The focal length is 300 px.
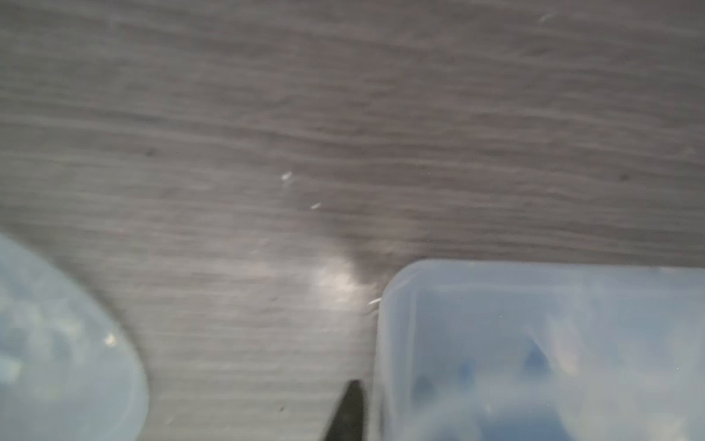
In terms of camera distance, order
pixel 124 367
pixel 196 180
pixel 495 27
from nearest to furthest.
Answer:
pixel 495 27 < pixel 196 180 < pixel 124 367

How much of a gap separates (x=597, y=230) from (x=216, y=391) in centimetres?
16.9

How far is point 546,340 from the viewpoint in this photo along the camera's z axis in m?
0.12

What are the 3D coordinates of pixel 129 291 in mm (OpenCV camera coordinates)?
(-80, 24, 116)

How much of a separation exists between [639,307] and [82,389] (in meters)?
0.23

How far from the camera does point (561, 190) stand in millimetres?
96

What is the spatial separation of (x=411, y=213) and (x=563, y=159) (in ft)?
0.17

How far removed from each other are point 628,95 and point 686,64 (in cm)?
1.7

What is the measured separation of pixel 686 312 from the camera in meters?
0.11

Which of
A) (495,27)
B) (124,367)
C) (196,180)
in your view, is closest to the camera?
(495,27)

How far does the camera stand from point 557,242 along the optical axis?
104 millimetres

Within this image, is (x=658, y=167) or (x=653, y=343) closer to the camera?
(x=658, y=167)

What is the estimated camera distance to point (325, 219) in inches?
4.07

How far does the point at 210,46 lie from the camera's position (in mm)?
84

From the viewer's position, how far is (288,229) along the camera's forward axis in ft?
0.34

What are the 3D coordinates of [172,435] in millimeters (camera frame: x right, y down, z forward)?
(-85, 97, 150)

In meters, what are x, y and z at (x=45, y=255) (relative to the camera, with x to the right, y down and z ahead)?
(-0.101, 0.011, 0.110)

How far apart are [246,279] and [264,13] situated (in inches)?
3.10

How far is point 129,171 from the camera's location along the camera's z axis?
0.10 meters

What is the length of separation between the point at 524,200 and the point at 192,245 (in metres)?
0.12

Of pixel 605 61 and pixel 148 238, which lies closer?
pixel 605 61

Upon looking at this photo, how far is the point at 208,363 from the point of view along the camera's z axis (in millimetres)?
131
